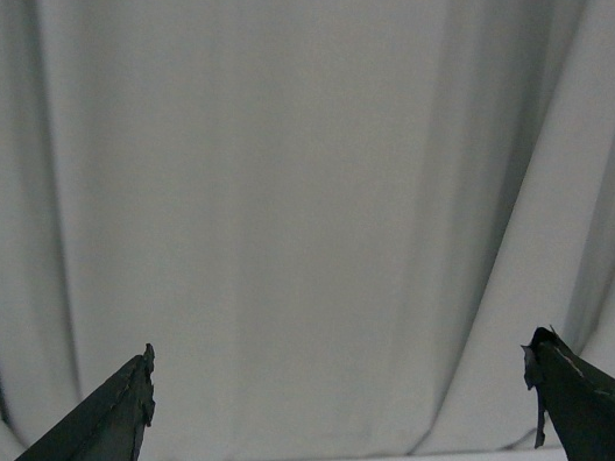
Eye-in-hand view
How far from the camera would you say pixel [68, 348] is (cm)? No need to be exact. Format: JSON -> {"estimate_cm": 37}
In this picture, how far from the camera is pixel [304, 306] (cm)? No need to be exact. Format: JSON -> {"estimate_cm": 39}
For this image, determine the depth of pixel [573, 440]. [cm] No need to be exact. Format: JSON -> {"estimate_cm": 9}
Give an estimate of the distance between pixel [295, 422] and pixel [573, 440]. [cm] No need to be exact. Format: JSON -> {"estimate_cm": 40}
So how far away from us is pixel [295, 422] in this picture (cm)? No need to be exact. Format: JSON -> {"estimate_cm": 45}
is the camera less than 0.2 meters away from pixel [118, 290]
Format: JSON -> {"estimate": false}
